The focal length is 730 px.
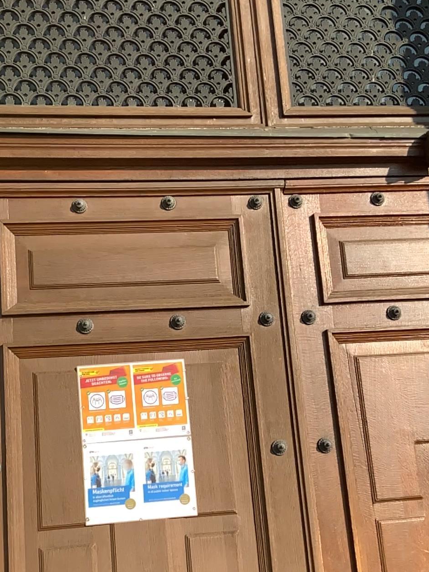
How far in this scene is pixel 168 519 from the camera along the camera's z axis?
106 inches

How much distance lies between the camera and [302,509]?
9.15 feet

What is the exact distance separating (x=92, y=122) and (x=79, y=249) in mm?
514

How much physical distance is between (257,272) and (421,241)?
75cm

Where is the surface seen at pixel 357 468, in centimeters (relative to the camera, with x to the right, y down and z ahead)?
(56, 72, 288)

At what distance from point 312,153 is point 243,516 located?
151 centimetres

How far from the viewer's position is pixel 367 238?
3.14 meters

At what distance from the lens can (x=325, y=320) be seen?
9.90 ft

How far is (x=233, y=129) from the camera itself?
10.1ft

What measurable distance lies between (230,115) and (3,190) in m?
0.99

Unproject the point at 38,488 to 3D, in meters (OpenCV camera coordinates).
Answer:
(-0.65, 0.75, 2.63)

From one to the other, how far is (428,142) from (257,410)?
137cm

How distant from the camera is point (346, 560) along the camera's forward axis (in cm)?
277

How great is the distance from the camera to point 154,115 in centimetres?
304

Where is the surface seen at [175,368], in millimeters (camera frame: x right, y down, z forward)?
(-154, 325, 2840)

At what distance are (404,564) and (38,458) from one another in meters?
1.48

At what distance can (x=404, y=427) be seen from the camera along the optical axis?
2.97 metres

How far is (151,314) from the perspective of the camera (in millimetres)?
2872
